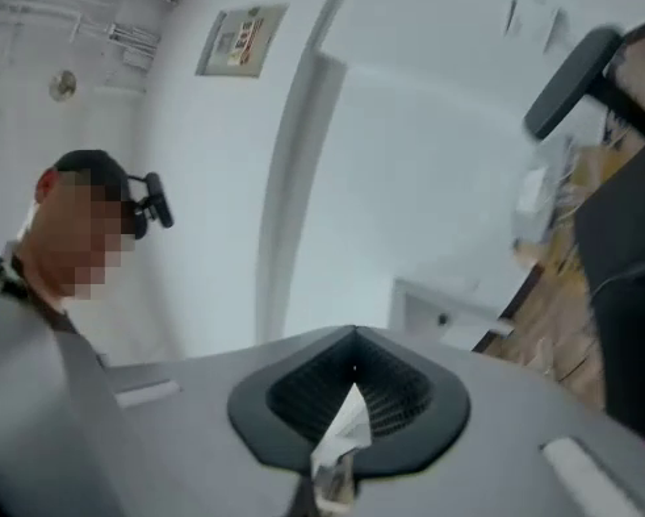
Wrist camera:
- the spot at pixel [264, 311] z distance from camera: 1420 millimetres
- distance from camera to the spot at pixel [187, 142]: 1061 millimetres
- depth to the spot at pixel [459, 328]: 963 millimetres
